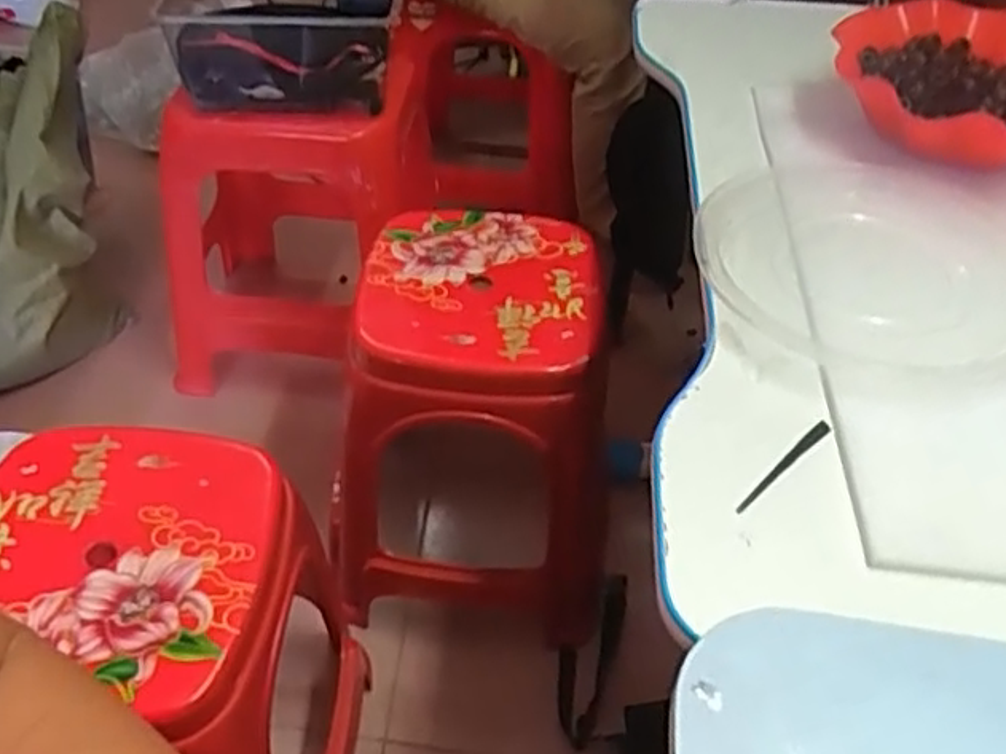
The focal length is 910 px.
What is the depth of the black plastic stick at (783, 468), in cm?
51.6
